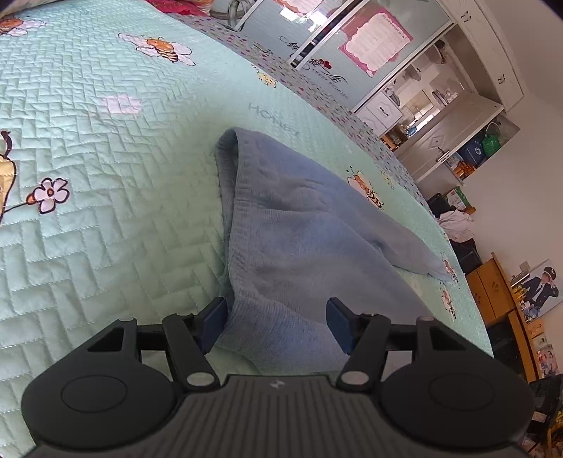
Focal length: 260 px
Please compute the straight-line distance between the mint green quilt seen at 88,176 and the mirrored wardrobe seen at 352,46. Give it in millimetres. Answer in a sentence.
The 3D distance between the mint green quilt seen at 88,176 and the mirrored wardrobe seen at 352,46 comes to 2460 millimetres.

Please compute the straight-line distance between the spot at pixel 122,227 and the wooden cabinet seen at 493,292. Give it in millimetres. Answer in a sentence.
The 3D distance between the spot at pixel 122,227 and the wooden cabinet seen at 493,292 comes to 1884 millimetres.

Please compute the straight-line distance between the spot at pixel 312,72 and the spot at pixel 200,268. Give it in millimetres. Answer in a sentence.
The 3D distance between the spot at pixel 312,72 and the spot at pixel 200,268 comes to 2410 millimetres.

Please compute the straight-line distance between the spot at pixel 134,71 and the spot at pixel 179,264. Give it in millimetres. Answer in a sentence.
The 3D distance between the spot at pixel 134,71 and the spot at pixel 179,264 comes to 306 millimetres.

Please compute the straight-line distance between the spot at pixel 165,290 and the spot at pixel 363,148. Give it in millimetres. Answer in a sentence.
The 3D distance between the spot at pixel 165,290 and the spot at pixel 363,148 comes to 1038 millimetres.

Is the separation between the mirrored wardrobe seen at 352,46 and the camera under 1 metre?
nope

